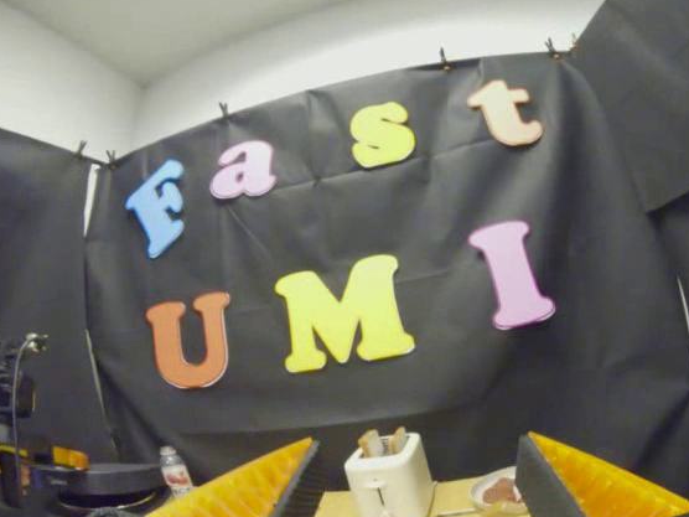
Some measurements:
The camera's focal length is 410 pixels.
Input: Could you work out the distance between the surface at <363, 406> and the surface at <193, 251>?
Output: Straight line: 0.800 meters.
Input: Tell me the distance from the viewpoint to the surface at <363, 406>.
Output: Looks like 0.973 meters.
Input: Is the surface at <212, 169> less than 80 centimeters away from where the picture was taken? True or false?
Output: False
